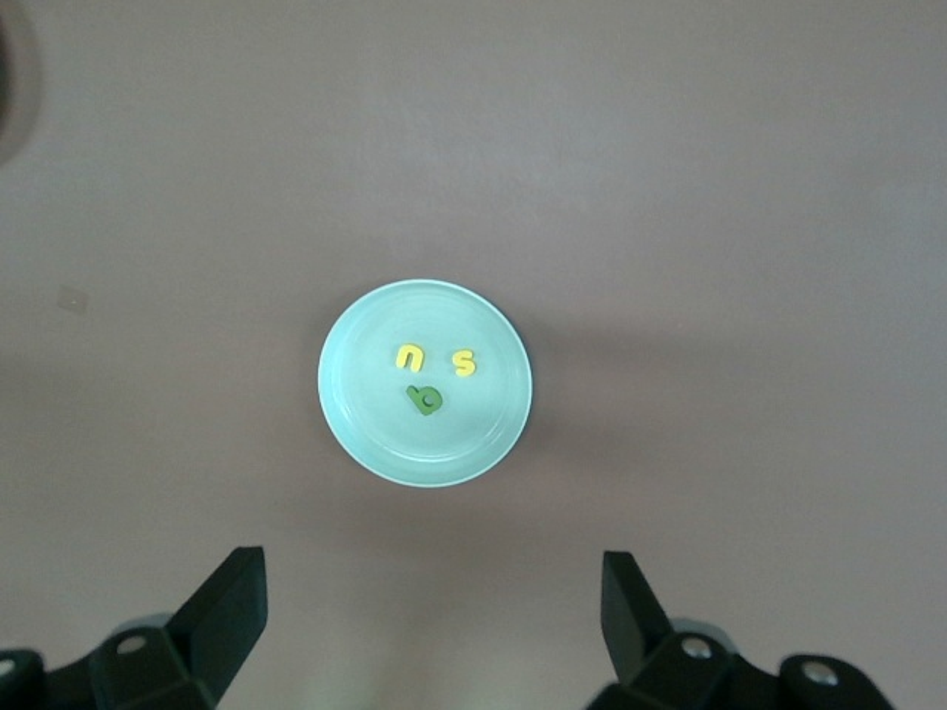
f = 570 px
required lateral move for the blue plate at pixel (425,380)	left
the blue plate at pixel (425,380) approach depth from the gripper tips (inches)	15.2
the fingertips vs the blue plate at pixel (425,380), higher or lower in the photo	lower
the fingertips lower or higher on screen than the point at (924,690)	higher
